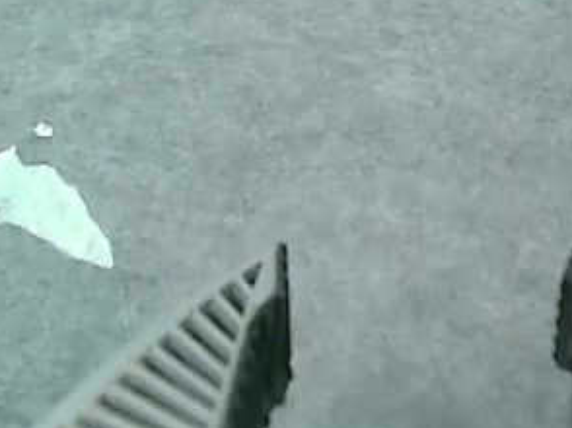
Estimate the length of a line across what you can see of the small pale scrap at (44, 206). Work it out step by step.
True size ≈ 1.6 cm
Opposite edges: (31, 233), (61, 177)
Size in pixels = √((61 - 31)² + (233 - 177)²) = 64 px
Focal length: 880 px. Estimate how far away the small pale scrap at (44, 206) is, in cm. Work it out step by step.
Depth = focal length × true size / size in pixels = 880 × 1.6 / 64 = 22.0 cm
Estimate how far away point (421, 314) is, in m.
0.212
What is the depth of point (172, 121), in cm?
23.9
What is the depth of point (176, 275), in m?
0.213
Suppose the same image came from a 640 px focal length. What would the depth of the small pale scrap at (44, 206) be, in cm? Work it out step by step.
Depth = focal length × true size / size in pixels = 640 × 1.6 / 64 = 16.0 cm
